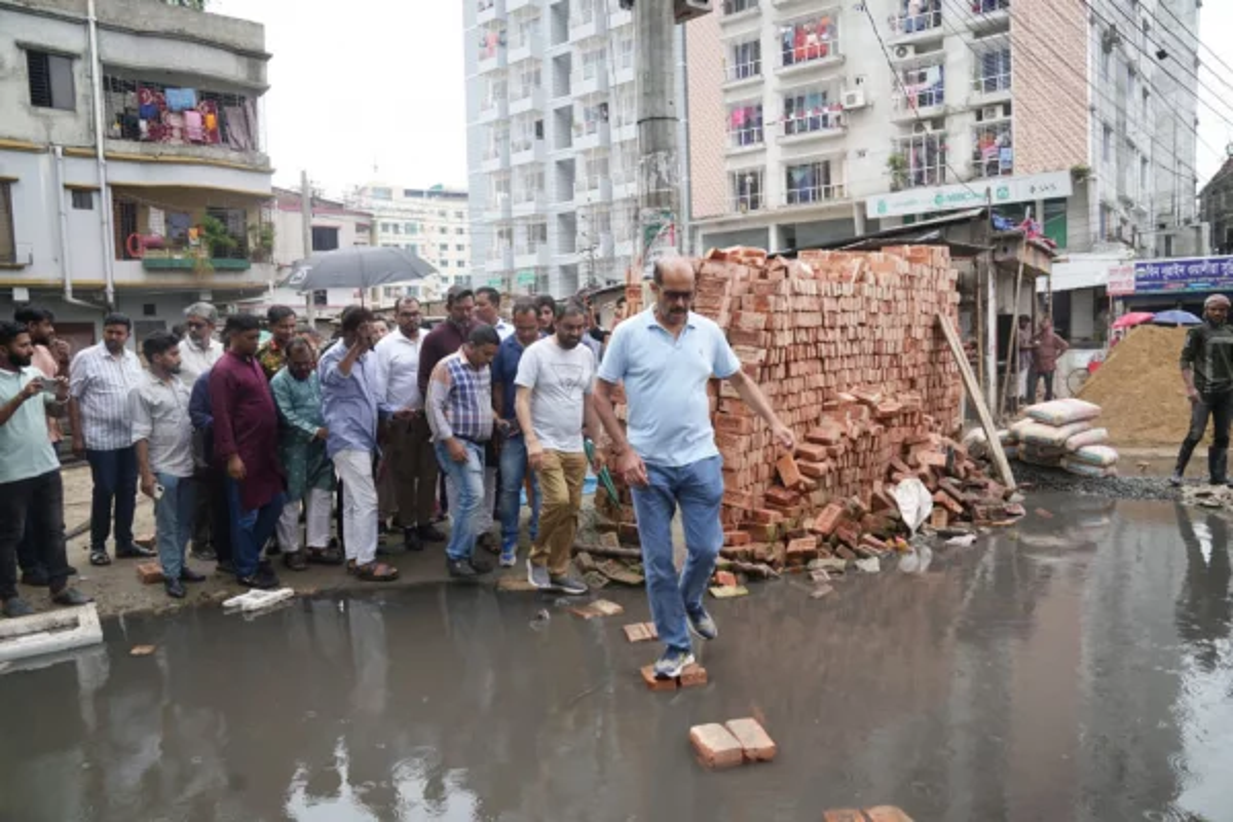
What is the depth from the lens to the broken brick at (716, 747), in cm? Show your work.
Edges: (692, 744), (741, 744)
True size parallel to the image plane ≈ 19.1 cm
Size in pixels = 741 - 692 = 49 px
Focal length ≈ 900 px
Depth = focal length · true size / size in pixels = 900 · 19.1 / 49 = 350.8 cm
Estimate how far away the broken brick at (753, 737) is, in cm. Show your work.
Edges: (740, 718), (765, 761)
True size parallel to the image plane ≈ 20.0 cm
Size in pixels = √((765 - 740)² + (761 - 718)²) = 50 px
Depth = focal length · true size / size in pixels = 900 · 20.0 / 50 = 360.0 cm
